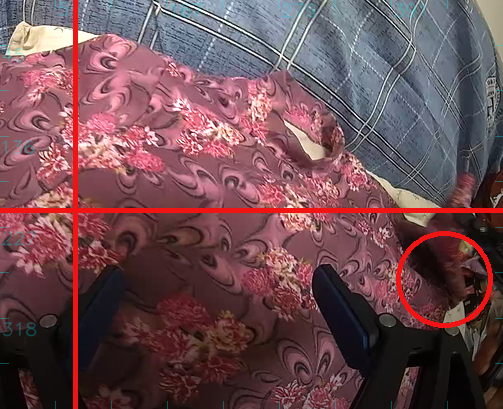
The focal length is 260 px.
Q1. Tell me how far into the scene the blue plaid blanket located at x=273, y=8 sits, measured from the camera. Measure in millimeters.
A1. approx. 170 mm

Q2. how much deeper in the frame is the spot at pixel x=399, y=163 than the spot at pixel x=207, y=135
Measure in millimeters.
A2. approx. 157 mm

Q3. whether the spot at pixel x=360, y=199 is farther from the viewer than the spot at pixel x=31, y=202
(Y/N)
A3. Y

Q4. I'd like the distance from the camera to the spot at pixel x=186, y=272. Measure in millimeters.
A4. approx. 109 mm

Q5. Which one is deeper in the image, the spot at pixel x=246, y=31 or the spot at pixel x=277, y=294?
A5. the spot at pixel x=246, y=31

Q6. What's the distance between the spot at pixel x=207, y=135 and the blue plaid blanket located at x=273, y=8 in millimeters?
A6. approx. 130 mm

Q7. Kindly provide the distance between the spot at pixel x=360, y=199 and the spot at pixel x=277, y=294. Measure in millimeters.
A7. approx. 171 mm

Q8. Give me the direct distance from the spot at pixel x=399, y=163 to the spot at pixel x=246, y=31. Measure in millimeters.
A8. approx. 270 mm

